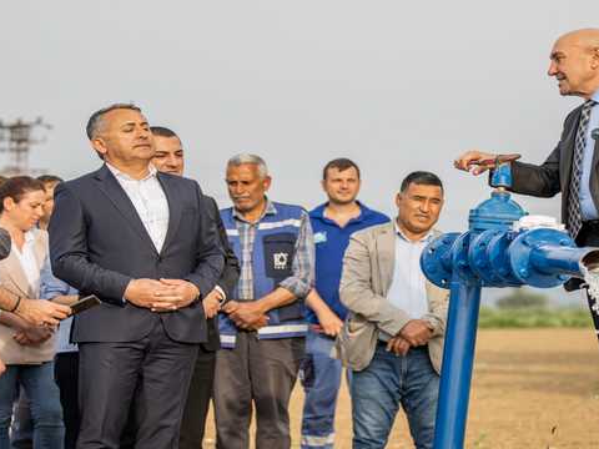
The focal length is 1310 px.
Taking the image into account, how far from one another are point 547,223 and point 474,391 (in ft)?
45.9

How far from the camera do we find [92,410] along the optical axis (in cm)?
620

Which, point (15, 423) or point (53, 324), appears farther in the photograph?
point (15, 423)

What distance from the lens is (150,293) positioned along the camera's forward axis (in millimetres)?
6222

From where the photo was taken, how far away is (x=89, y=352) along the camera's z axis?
20.6ft

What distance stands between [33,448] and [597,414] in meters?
7.05

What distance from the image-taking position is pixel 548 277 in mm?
3598

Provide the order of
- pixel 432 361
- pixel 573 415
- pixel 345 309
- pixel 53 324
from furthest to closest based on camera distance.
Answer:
pixel 573 415 > pixel 345 309 > pixel 432 361 > pixel 53 324

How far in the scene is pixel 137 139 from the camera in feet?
21.6

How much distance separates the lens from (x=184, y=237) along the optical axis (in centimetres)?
655

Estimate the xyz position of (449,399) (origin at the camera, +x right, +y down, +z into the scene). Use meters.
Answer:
(0.48, 0.56, 4.18)

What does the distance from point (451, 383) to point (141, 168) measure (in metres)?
2.89

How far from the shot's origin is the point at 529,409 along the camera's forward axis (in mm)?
14437

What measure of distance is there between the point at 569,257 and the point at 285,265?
5.01 m

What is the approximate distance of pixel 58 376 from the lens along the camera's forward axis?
24.6 ft

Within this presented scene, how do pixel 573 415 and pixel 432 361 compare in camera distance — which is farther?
pixel 573 415

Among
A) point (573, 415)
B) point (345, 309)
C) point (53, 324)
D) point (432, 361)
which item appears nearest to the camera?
point (53, 324)

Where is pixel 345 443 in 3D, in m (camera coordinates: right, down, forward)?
(0.38, 1.84, 11.05)

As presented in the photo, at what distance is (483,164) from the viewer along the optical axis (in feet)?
15.9

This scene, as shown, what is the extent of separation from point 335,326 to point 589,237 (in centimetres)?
393

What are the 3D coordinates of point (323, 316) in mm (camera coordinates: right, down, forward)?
(174, 654, 9358)

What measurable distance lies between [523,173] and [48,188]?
4.31m

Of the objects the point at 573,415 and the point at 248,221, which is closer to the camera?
the point at 248,221
